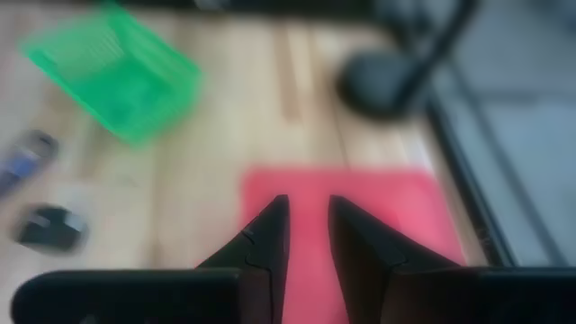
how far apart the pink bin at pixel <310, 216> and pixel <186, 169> 14.5 centimeters
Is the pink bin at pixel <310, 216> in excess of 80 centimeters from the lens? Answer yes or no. no
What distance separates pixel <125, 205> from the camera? 28.9 centimeters
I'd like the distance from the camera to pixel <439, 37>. 31.8 centimeters
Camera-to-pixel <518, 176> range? 150.2 centimeters
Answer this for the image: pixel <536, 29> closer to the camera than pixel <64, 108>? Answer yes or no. no
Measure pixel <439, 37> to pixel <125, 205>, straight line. 37.5 centimeters
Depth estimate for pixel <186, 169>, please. 31.9 centimeters
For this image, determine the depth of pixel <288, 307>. 26.5 centimeters
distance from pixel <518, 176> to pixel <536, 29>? 151.9 centimeters
